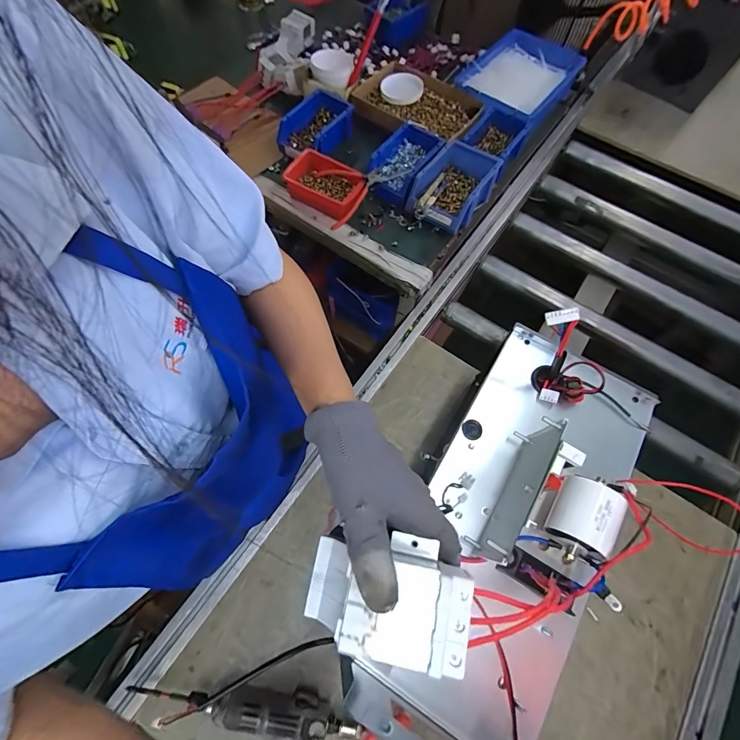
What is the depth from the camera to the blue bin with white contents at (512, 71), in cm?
94.2
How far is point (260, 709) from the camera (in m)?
0.470
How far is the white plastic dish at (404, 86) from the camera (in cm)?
90.5
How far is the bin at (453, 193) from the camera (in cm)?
78.0
